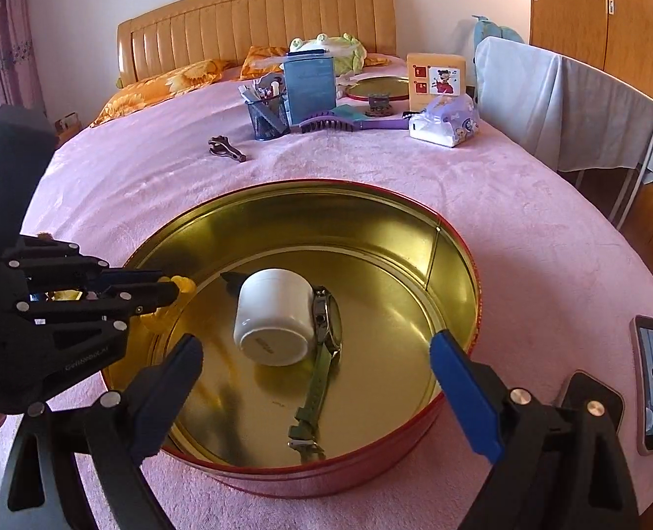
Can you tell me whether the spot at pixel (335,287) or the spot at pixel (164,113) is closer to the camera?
The spot at pixel (335,287)
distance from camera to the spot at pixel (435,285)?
257 mm
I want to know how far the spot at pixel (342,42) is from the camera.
974 mm
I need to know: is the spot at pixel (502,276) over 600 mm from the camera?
No
